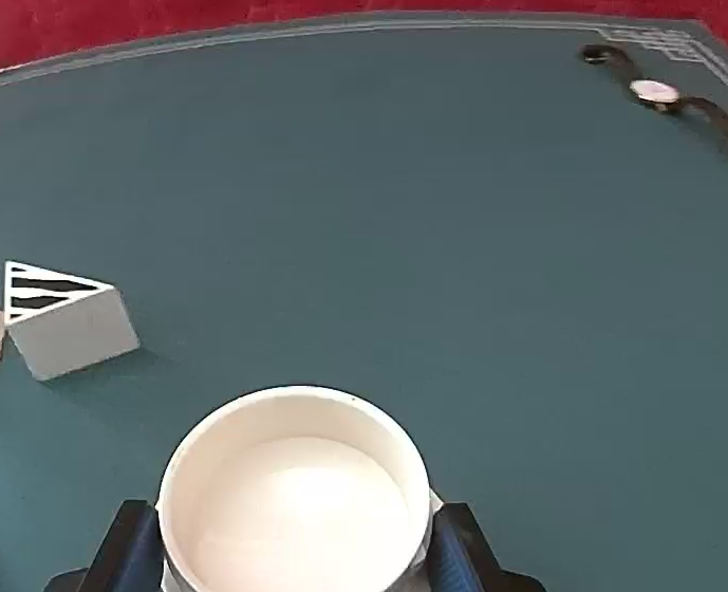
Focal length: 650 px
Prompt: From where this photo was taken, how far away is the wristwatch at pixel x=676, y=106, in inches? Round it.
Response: 14in

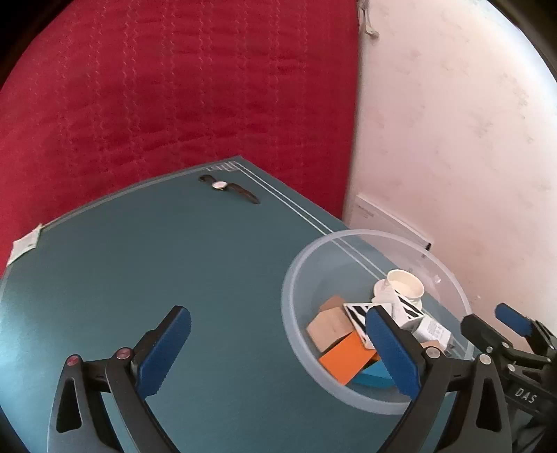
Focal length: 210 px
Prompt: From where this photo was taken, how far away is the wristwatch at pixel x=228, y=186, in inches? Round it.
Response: 16in

